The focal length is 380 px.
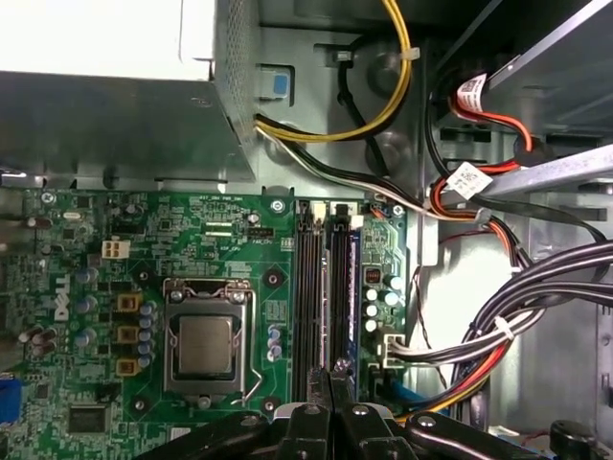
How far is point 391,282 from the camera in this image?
222 millimetres

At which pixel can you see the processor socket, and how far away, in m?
(206, 346), 0.217 m

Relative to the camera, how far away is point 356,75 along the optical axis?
24.1cm

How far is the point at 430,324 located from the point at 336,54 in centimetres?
18.1

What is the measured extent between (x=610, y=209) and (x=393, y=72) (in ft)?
0.474

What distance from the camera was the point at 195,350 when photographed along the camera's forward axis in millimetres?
216

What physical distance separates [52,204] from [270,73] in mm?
152

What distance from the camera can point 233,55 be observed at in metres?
0.115

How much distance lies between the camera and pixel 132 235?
220 millimetres

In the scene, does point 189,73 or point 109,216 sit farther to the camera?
point 109,216

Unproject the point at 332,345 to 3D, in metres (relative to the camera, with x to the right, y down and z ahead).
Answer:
(0.016, 0.064, 0.222)

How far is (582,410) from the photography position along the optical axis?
0.833 ft

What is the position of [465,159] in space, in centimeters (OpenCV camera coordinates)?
(10.1, -4.8, 23.9)

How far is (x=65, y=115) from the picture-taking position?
11.2 cm

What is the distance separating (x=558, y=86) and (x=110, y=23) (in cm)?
18.0

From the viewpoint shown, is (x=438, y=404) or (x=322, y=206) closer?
(x=438, y=404)

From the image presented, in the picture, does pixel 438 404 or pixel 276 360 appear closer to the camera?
pixel 438 404

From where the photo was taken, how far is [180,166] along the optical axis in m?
0.187
